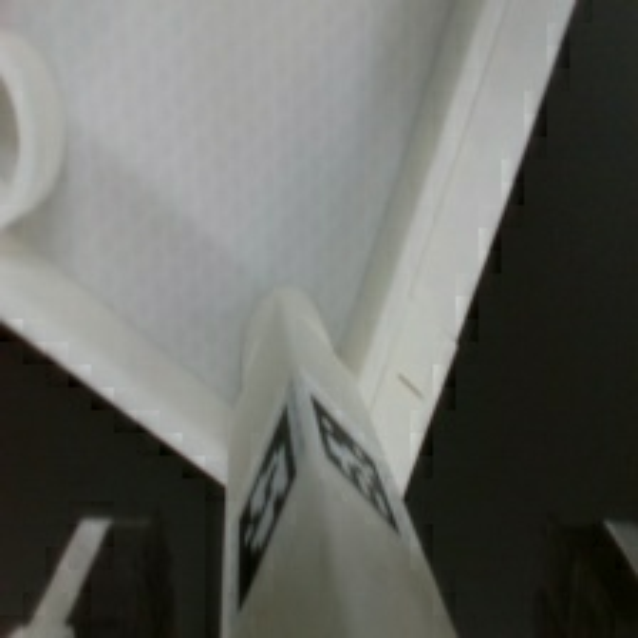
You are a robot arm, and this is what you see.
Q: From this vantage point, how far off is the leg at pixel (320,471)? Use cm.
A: 8.4 cm
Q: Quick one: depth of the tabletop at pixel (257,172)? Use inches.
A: 6.3 in
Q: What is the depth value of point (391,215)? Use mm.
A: 164 mm
